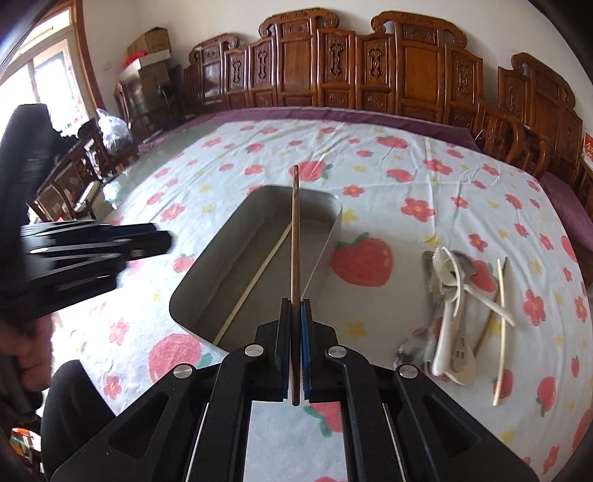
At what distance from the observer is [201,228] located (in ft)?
1.12

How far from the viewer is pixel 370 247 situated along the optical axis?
0.906 feet

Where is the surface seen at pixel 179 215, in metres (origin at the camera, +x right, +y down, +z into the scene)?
(-0.210, -0.063, 0.376)

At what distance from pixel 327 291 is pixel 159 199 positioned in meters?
0.41

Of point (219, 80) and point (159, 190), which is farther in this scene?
point (219, 80)

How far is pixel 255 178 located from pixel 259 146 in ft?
0.53

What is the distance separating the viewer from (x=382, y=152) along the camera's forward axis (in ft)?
1.45

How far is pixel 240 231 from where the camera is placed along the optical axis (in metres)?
0.28

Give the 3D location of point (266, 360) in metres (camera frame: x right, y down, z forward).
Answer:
(-0.011, 0.041, 0.078)

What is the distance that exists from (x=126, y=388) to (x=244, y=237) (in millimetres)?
254

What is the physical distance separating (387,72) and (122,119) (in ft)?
6.43

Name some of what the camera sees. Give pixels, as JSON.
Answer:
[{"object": "brown chopstick", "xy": [295, 237]}]

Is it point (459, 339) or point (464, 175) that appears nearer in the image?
point (459, 339)

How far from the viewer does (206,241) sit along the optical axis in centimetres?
32.0

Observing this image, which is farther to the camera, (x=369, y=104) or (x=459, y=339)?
(x=369, y=104)

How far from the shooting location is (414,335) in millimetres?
196

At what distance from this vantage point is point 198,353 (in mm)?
210

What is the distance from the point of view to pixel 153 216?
0.39 metres
